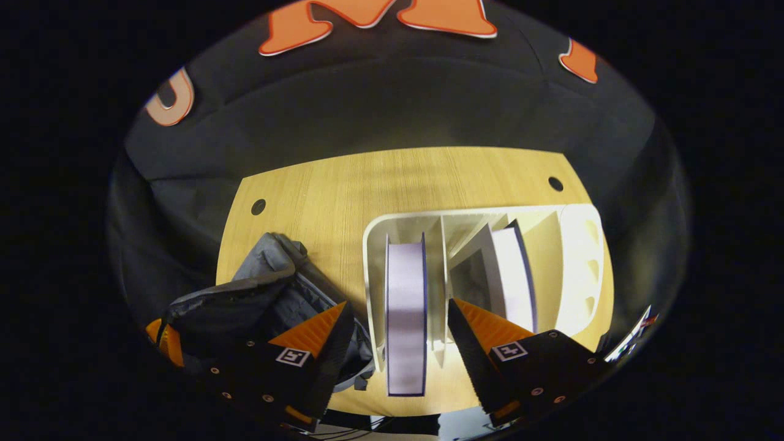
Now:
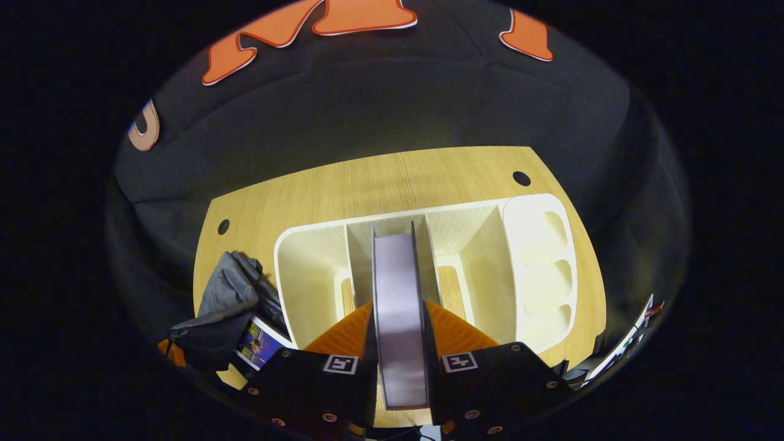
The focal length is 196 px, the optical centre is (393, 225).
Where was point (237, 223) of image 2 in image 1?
[276, 204]
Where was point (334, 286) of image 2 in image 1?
[388, 271]
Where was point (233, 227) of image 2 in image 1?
[270, 207]
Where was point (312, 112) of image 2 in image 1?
[376, 99]
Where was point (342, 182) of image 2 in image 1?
[393, 170]
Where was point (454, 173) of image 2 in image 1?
[498, 172]
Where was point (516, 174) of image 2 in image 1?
[551, 179]
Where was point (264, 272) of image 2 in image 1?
[309, 255]
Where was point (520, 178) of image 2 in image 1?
[555, 183]
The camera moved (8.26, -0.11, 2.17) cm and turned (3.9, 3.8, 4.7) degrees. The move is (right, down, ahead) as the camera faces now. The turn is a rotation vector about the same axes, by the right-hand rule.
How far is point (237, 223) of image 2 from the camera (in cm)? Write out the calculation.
In image 1: (276, 204)
Lens distortion: too large to triangulate
Depth ≈ 43.0 cm
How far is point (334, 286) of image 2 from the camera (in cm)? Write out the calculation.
In image 1: (388, 271)
Lens distortion: too large to triangulate
Depth ≈ 32.7 cm
